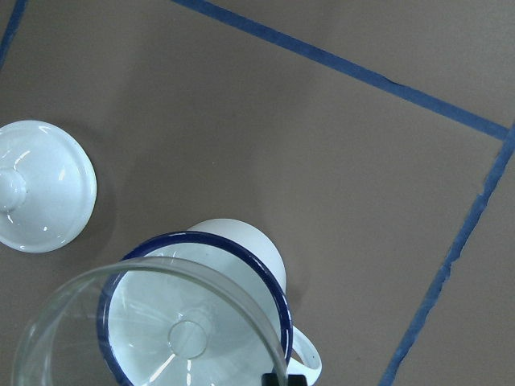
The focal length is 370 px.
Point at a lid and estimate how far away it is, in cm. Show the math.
Location: (47, 173)
Edge pixels: (48, 123), (48, 251)
Size in pixels = 251 − 123 = 128 px
Actual size ≈ 10.2 cm
Distance from the camera = focal length × actual size / size in pixels = 370 × 10.2 / 128 = 29.5 cm
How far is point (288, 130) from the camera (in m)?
0.287
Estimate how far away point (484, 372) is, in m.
0.285
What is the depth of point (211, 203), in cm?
29.8
